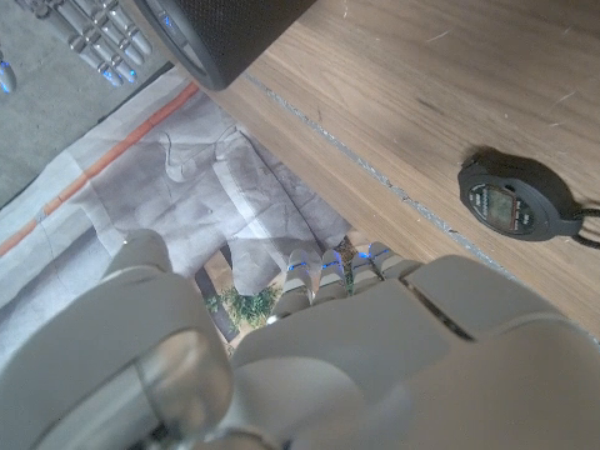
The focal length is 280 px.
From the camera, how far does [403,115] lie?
22.2 centimetres

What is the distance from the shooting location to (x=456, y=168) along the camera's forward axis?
0.22 meters

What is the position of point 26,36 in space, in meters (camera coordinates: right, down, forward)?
(-0.634, -0.402, 0.692)

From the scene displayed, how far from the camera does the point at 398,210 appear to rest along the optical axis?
35.4cm

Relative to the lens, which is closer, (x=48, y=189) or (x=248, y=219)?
(x=248, y=219)

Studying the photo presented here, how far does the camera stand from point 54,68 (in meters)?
0.75

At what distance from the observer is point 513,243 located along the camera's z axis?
0.22 metres

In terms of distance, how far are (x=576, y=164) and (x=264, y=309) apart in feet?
1.63

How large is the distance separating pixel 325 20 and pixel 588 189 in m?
0.20

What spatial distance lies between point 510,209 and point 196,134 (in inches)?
30.19

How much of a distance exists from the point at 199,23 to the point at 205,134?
2.194 ft

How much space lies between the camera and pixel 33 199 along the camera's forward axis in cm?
81.5

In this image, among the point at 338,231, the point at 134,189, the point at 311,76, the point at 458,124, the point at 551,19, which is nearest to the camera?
the point at 551,19

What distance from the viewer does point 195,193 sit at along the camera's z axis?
70.6cm

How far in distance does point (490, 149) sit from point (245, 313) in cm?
49.0

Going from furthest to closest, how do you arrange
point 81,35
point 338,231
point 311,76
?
point 338,231 → point 81,35 → point 311,76

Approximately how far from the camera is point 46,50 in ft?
2.38

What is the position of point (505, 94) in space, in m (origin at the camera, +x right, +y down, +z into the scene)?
(0.110, -0.064, 0.146)

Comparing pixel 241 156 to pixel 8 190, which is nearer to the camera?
pixel 241 156

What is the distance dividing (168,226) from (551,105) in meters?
0.72

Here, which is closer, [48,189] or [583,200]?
[583,200]

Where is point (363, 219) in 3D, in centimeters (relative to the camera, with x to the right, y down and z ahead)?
(11.2, -0.9, 49.1)

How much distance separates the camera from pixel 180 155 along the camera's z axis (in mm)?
761
